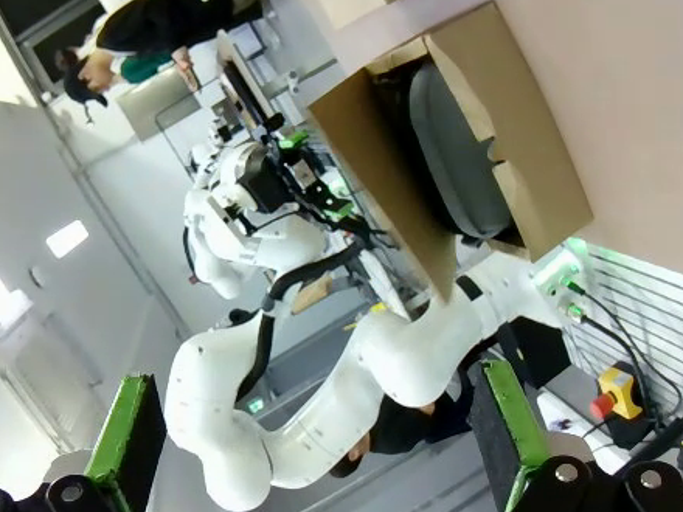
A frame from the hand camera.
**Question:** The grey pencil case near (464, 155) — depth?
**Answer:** Close to 23.7 inches.

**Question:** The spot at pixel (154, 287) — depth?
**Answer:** Close to 229.8 inches.

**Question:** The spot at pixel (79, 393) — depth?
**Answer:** Close to 120.5 inches.

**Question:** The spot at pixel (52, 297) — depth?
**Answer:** Close to 135.2 inches.

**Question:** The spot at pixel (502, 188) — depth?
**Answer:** Close to 21.6 inches.

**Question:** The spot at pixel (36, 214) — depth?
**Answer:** Close to 153.4 inches.

